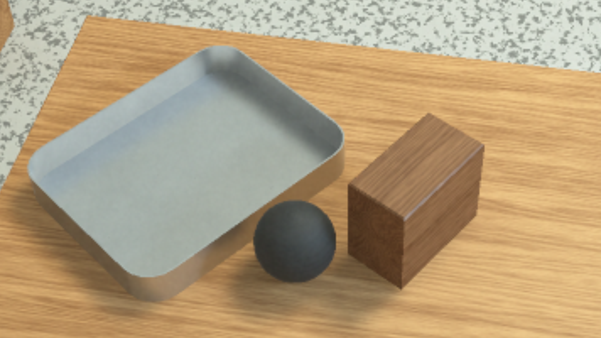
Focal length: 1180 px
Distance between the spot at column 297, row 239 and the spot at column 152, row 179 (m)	0.162
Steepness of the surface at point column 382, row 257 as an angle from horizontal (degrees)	90
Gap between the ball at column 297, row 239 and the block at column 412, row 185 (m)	0.010
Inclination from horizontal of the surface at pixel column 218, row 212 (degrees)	0
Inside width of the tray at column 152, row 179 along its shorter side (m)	0.159
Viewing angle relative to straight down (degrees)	42
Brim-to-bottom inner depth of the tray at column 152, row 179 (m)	0.028
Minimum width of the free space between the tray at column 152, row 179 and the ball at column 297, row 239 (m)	0.011
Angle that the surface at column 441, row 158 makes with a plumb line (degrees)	90
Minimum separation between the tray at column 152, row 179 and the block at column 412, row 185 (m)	0.054
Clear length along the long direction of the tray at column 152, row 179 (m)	0.201
